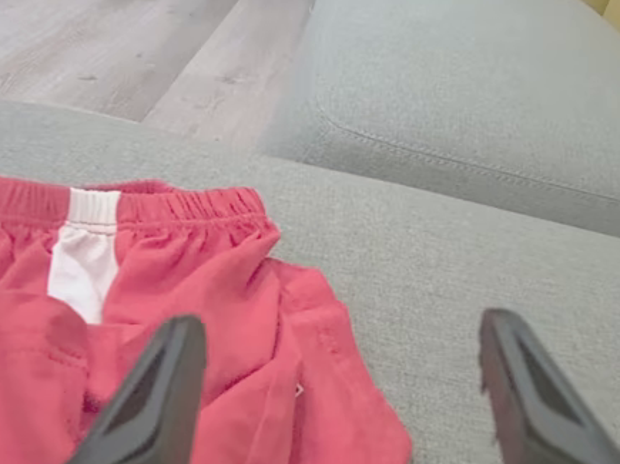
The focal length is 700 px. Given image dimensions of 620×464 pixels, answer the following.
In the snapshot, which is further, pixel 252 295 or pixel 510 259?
pixel 510 259

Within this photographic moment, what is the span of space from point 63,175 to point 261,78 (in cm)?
129.2

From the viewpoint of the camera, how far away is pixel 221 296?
232 mm

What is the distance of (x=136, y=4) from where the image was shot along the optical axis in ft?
6.230

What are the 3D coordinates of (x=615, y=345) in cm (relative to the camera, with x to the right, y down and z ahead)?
(14.5, 5.4, 32.3)

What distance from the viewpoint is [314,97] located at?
0.680 metres

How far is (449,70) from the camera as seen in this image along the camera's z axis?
0.725 m

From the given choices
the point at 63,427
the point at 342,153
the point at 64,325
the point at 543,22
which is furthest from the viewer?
the point at 543,22

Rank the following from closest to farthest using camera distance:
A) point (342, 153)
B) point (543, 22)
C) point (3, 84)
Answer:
point (342, 153)
point (543, 22)
point (3, 84)

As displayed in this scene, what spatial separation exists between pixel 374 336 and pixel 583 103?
20.89 inches

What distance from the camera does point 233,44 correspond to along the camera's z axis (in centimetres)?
179.2

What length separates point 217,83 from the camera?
1547 mm

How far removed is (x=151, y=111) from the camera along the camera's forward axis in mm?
1336

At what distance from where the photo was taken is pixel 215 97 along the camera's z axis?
147.6 centimetres

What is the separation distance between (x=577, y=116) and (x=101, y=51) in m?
1.156

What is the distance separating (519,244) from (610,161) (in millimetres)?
293

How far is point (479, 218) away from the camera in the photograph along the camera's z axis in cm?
43.9

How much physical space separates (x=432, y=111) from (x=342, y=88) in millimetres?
91

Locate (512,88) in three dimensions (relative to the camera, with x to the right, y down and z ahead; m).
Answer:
(0.208, -0.147, 0.716)

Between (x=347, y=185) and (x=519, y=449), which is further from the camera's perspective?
(x=347, y=185)

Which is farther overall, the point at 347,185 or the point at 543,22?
the point at 543,22

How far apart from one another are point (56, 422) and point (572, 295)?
0.902 feet

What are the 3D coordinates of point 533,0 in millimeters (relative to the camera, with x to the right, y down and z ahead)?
(385, -398, 1205)
